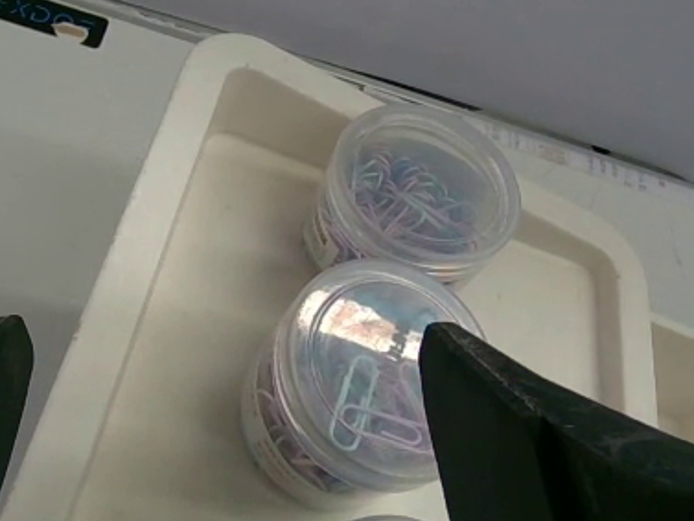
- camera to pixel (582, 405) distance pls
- It's about 10.3cm away.
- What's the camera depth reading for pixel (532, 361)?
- 27.2cm or so.
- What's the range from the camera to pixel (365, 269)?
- Maybe 20.0cm.
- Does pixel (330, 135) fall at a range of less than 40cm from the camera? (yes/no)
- Yes
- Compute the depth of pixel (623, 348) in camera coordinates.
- 27.7cm or so.
